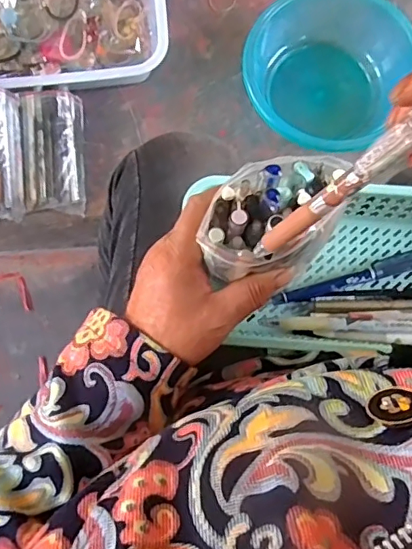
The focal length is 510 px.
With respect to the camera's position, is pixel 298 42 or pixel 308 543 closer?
pixel 308 543

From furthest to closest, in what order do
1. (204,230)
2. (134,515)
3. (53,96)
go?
(53,96) > (204,230) > (134,515)

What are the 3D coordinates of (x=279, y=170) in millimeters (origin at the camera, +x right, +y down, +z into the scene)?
(42, -59, 296)

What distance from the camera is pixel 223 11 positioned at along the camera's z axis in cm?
75.0

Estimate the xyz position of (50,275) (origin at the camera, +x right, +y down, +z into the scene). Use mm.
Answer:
(-263, 2, 849)

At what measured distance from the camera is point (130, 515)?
0.20 metres

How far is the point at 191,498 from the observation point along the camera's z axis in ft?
0.66

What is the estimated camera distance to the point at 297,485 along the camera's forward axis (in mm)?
194

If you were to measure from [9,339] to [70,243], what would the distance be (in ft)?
0.62

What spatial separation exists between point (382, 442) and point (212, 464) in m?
0.07

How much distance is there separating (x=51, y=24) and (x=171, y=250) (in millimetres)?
506

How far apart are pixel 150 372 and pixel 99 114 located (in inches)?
20.16

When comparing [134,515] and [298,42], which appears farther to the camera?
[298,42]

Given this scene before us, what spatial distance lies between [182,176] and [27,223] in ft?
1.20

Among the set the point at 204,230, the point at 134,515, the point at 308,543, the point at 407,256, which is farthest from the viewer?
the point at 407,256

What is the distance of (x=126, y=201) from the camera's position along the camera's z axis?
0.46 m

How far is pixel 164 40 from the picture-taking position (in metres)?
0.66

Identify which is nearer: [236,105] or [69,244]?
[236,105]

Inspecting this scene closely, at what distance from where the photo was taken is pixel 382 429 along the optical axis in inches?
8.73

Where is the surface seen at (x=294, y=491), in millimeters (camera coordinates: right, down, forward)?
(33, 80, 191)

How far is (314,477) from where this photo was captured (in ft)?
0.66

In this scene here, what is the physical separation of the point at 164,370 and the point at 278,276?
0.295 ft

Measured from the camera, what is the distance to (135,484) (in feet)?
0.69
